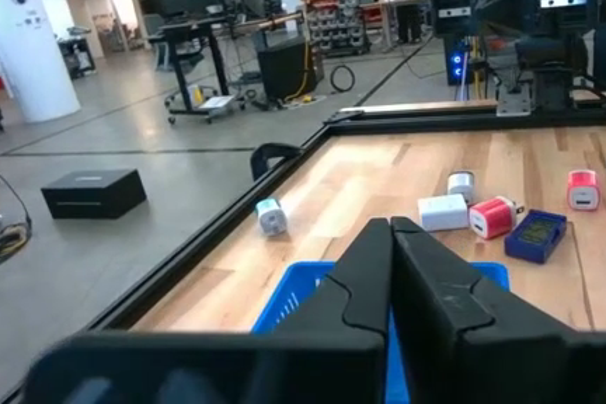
Prompt: Looking at the gripper, is the blue block at (532, 241) off to its left or its right?
Response: right

Prompt: Say whether I should move up or down, in my camera's view, to point at the blue block at (532, 241).
Response: down

Prompt: do i go right to grab the blue tray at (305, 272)?
Response: no

Prompt: find the forward offset of the blue tray from the fingertips along the gripper's pointing direction
[inches]
Response: 7.4 in

Prompt: tcp to the blue block at (532, 241) along the approach axis, how far
[inches]
Response: 9.7 in

Prompt: Per the end effector's camera, does it need to go up or down to point at the blue tray?
Response: down

